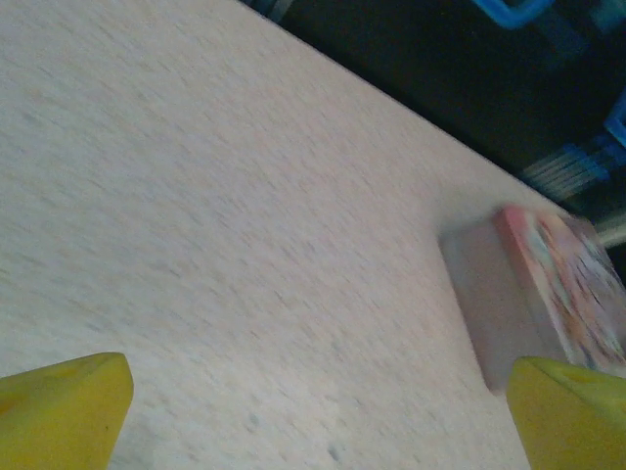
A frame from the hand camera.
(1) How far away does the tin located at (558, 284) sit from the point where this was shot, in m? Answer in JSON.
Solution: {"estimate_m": 0.375}
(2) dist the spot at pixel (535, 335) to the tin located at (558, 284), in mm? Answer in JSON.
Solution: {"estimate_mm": 66}
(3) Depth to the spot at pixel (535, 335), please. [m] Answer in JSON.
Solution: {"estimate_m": 0.344}
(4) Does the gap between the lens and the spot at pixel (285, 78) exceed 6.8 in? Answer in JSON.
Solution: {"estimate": true}
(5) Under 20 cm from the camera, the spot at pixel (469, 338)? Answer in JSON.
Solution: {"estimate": false}
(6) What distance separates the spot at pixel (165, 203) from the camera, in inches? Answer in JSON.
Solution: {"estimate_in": 10.5}
